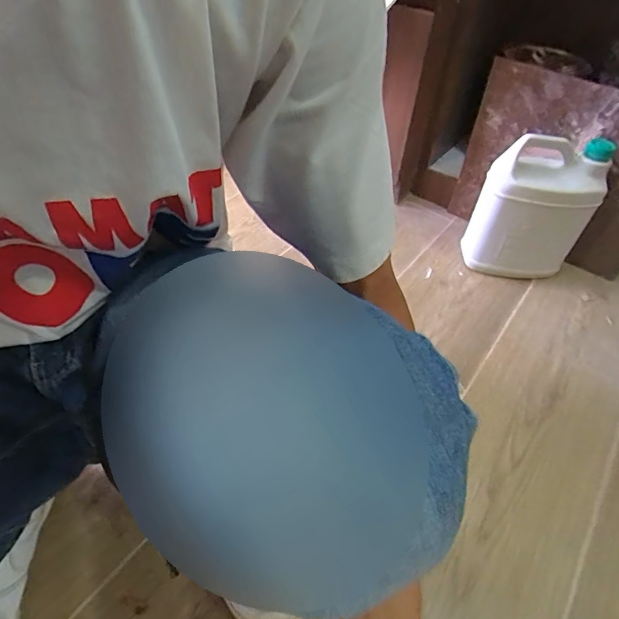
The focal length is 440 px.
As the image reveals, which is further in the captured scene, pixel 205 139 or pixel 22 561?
pixel 22 561

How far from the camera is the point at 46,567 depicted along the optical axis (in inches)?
18.57

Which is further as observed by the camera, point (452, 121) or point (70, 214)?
point (452, 121)

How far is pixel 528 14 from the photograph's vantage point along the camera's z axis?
2.817 feet

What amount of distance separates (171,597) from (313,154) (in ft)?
1.520

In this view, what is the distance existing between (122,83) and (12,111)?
44 mm

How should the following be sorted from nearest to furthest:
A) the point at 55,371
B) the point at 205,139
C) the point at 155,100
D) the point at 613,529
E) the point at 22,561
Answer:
the point at 155,100 → the point at 205,139 → the point at 55,371 → the point at 22,561 → the point at 613,529

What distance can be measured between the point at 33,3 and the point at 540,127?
32.37 inches

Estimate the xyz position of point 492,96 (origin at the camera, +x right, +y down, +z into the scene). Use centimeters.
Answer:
(33.4, -38.8, 80.3)

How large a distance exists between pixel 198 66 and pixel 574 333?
79.0 cm

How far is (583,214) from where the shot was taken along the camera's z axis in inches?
30.41

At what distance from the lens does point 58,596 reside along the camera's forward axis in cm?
45.2

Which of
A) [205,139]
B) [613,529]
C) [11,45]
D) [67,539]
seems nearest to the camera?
[11,45]

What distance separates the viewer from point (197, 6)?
16.5cm

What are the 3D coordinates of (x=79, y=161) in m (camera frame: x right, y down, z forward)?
(-0.102, -0.066, 0.200)

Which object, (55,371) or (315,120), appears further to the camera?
(55,371)

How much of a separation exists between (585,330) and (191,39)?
0.837 meters

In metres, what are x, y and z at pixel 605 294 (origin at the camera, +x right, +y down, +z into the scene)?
(0.572, -0.029, 0.836)

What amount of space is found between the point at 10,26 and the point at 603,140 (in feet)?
2.710

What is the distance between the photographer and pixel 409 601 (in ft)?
0.799

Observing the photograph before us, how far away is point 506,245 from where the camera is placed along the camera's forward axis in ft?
2.814

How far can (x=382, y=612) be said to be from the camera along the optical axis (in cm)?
24.2

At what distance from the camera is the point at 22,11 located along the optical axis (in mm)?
147
